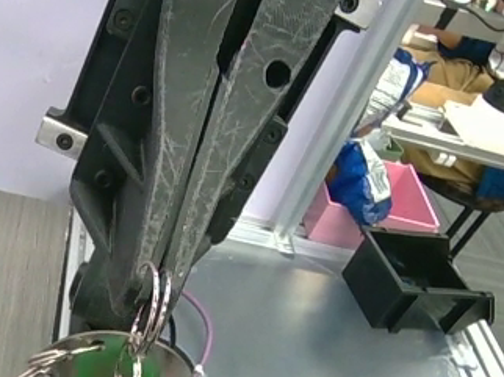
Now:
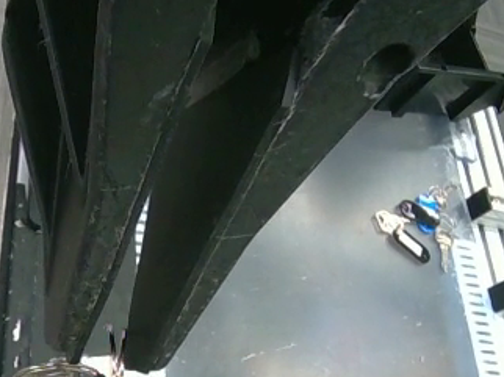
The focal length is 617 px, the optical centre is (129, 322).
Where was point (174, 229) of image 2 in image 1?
moved
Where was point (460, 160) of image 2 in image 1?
[462, 368]
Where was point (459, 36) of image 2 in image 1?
[439, 264]
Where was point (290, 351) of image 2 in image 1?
out of view
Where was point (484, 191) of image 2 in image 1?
out of view
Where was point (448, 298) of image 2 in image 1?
out of view
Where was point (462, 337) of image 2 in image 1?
out of view
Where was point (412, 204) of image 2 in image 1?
out of view
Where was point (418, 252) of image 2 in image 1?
out of view
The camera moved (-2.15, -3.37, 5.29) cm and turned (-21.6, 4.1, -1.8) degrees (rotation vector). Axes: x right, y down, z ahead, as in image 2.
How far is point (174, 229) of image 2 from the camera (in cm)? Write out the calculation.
In image 1: it moved, so can't triangulate
Depth ~ 13.5 cm
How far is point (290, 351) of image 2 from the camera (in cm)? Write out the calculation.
In image 1: out of view, so can't triangulate
Depth ~ 54.0 cm
